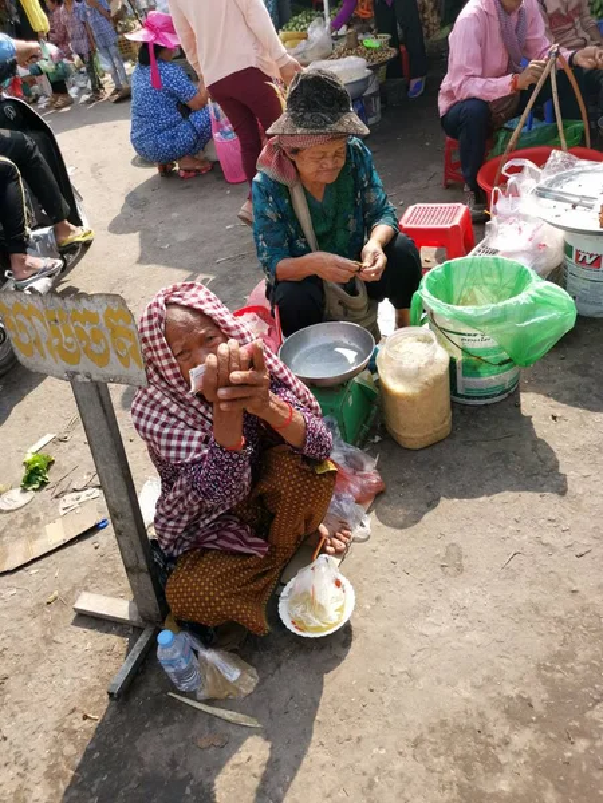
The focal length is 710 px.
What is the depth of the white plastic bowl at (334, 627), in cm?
240.2
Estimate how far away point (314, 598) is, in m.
2.383
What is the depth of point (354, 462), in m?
2.918
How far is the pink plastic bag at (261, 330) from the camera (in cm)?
333.8
